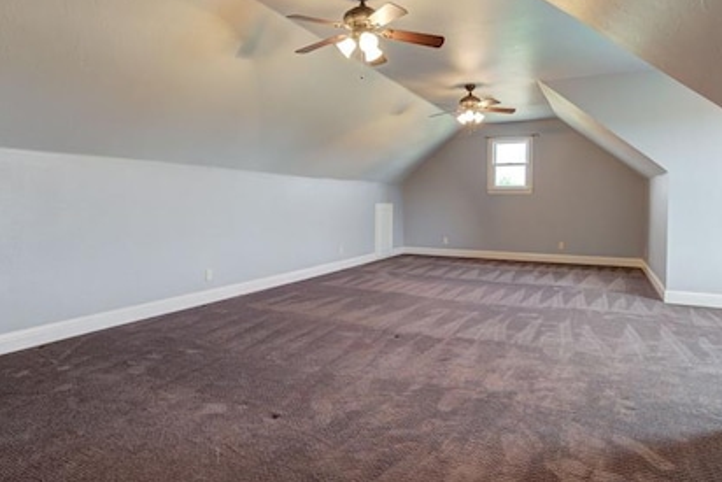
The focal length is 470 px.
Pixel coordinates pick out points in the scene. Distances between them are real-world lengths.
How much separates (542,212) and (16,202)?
795cm

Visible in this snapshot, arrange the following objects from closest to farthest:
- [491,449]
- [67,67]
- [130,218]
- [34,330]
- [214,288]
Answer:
[491,449], [67,67], [34,330], [130,218], [214,288]

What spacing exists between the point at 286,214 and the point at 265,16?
3447mm

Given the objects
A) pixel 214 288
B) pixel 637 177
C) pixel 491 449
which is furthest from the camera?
pixel 637 177

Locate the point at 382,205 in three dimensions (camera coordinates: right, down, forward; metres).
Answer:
(0.44, -0.73, 9.21)

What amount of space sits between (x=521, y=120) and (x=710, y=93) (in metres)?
6.56

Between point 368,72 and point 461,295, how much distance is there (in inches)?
115

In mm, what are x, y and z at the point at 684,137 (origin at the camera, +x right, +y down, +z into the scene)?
(3461, -1122, 4899)

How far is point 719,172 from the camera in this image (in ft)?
15.9

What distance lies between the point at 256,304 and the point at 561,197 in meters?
6.02

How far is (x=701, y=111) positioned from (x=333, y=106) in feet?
13.0

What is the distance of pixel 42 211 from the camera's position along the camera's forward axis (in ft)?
12.5

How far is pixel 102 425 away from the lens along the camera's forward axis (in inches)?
99.9

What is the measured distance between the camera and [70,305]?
4.08 meters

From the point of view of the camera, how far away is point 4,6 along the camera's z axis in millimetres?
2498

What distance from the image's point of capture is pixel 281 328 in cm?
437

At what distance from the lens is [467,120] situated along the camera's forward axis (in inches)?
231

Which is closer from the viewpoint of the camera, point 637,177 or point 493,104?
point 493,104

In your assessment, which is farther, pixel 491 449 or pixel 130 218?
pixel 130 218

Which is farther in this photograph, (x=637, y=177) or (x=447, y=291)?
(x=637, y=177)

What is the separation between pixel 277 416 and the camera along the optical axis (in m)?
2.64

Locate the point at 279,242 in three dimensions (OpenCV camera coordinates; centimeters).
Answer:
(-113, 0, 650)

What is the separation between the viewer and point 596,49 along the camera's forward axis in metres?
4.13
